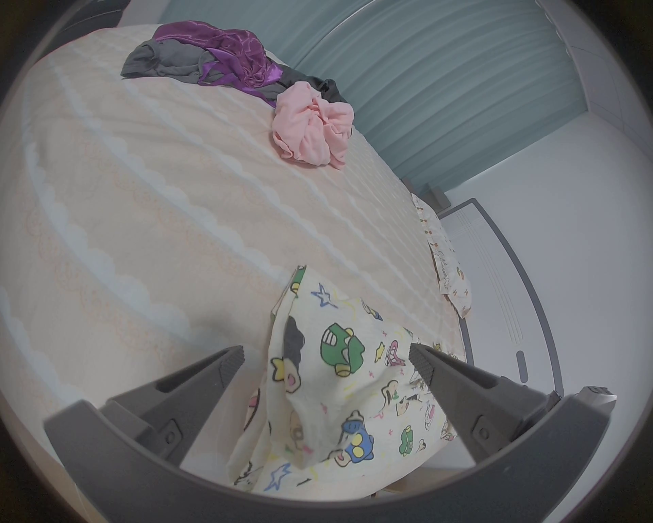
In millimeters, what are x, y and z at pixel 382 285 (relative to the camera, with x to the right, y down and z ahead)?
(96, 41, 288)

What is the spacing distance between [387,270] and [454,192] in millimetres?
1608

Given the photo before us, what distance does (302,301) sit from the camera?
0.144 m

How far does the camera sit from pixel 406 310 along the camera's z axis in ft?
1.074

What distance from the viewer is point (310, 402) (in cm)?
10.0

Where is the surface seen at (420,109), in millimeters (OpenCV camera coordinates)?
(719, -1146, 964)

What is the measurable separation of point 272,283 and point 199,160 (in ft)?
0.473

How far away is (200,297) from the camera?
0.103m

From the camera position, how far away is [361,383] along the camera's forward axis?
0.460 ft

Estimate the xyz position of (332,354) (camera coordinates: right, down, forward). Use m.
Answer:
(0.006, 0.077, 0.137)

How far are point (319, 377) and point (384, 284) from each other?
0.212 metres

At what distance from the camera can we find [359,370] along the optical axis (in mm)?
144

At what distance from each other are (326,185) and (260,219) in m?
0.167

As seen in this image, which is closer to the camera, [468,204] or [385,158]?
[468,204]

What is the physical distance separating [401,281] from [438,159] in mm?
1550

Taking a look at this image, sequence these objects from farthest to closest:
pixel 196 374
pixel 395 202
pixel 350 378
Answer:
pixel 395 202 > pixel 350 378 > pixel 196 374

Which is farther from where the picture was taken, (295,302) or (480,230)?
(480,230)

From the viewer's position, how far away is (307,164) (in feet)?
0.914

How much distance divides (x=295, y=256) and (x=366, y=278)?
0.416ft

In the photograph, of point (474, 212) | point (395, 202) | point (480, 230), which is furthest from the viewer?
point (474, 212)

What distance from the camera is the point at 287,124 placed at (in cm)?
20.6

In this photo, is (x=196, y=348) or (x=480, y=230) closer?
(x=196, y=348)

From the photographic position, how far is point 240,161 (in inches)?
6.94
